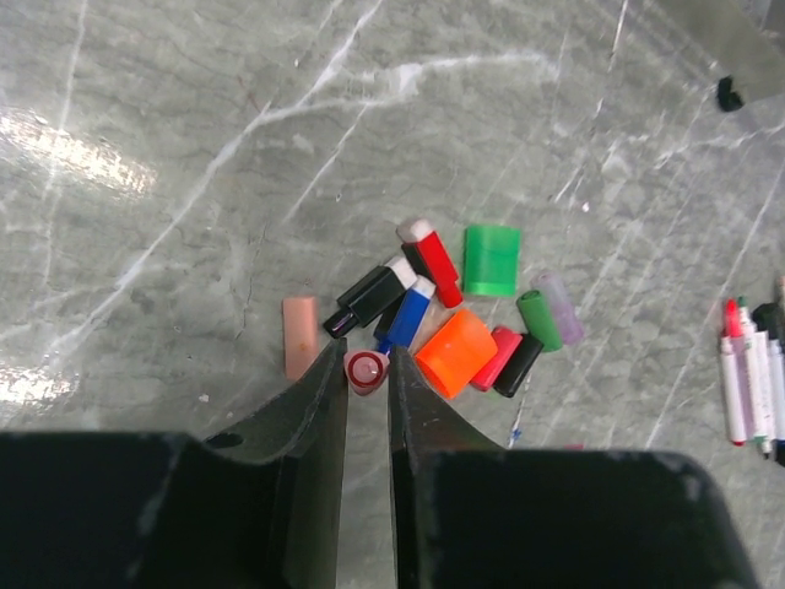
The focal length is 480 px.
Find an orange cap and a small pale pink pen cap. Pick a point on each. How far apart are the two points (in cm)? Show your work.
Orange cap: at (461, 346), depth ≈ 20.4 cm
Small pale pink pen cap: at (301, 313), depth ≈ 17.6 cm
Gap across the image ≈ 6.5 cm
Depth gap = 20.4 - 17.6 = 2.8 cm
Distance = √(gap across the image² + depth gap²) = √(6.5² + 2.8²) = 7.1 cm
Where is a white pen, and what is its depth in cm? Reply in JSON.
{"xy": [734, 414], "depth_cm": 33.2}
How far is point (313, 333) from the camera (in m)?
0.178
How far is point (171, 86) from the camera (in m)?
0.156
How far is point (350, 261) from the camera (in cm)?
19.1
